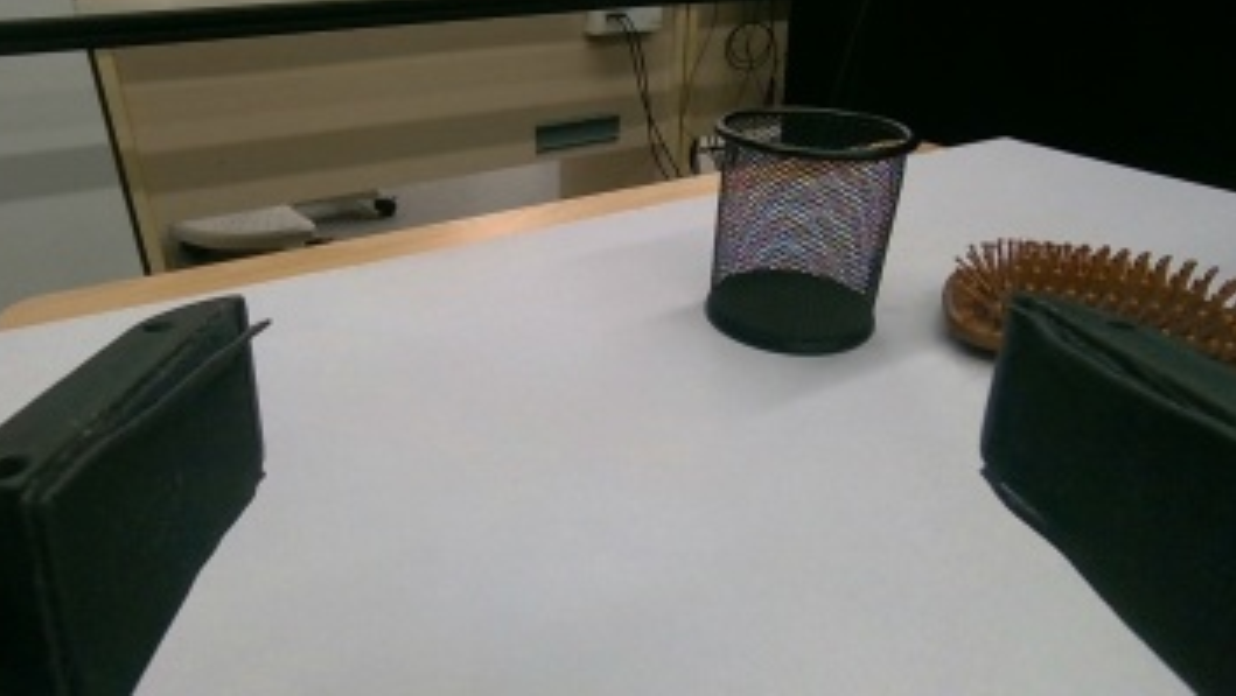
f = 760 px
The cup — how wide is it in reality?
7.8 cm
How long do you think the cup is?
12.6 cm
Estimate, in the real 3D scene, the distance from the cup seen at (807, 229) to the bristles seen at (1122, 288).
16.3 cm
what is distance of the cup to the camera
33.4 cm
